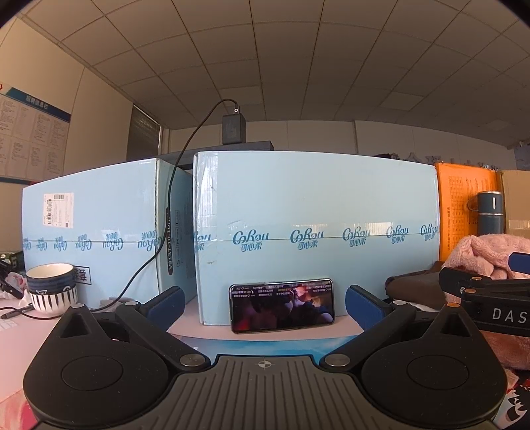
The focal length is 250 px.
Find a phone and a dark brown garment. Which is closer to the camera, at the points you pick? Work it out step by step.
Phone: at (282, 306), depth ≈ 36.3 cm
Dark brown garment: at (414, 288), depth ≈ 32.0 cm
Depths: 32.0 < 36.3
Closer: dark brown garment
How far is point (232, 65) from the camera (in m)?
2.376
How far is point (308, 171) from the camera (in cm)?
38.5
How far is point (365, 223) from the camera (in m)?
0.398
